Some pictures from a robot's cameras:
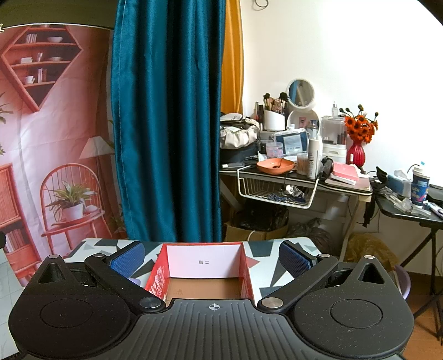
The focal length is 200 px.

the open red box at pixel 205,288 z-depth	55.7 cm
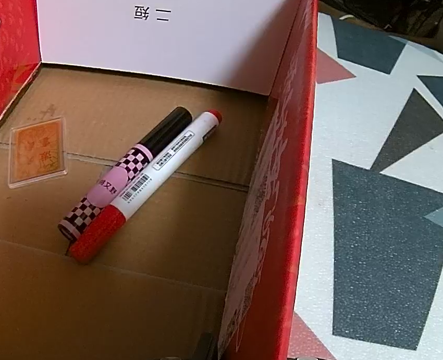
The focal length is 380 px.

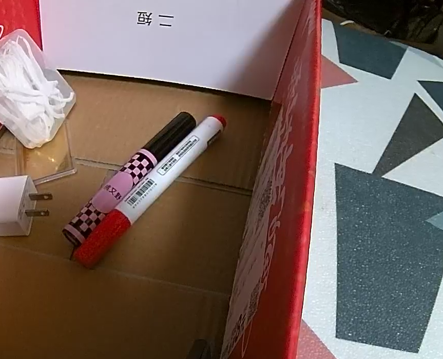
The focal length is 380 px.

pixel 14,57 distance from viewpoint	24.6 cm
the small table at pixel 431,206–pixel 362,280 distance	10.5 cm
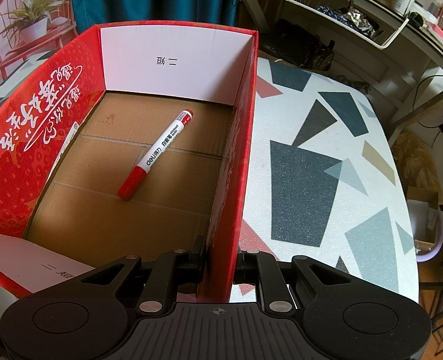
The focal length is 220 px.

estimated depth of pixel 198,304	5.6 cm
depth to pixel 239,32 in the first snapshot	92.6 cm
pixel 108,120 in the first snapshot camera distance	111.5 cm
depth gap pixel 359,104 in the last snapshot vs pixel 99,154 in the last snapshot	16.8 cm
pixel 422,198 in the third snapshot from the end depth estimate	28.9 cm
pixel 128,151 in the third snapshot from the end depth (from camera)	25.9 cm
